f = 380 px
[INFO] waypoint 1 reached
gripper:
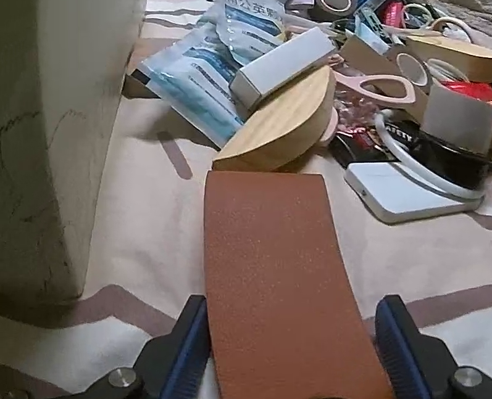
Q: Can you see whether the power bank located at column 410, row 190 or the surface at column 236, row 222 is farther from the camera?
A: power bank located at column 410, row 190
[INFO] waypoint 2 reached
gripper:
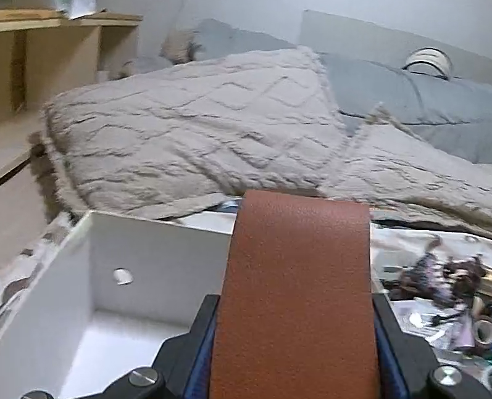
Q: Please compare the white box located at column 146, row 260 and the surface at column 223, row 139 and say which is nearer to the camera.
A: white box located at column 146, row 260
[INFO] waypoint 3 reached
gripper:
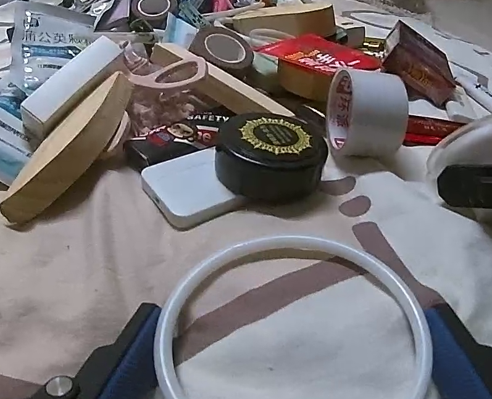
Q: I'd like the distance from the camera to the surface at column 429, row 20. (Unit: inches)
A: 21.2
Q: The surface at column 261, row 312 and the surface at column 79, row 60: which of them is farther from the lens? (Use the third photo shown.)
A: surface at column 79, row 60
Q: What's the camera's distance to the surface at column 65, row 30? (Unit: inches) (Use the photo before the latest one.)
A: 34.8
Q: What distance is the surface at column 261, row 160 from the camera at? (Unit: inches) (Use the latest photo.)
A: 5.7
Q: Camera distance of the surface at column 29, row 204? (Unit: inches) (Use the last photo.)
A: 5.6
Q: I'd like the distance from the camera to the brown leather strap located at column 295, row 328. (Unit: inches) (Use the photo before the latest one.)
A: 3.9
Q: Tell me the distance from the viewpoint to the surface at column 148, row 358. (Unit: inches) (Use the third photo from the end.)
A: 3.6
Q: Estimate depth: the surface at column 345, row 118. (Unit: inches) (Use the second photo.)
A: 36.9
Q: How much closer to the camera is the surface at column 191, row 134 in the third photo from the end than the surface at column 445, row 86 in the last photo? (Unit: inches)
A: 2.0
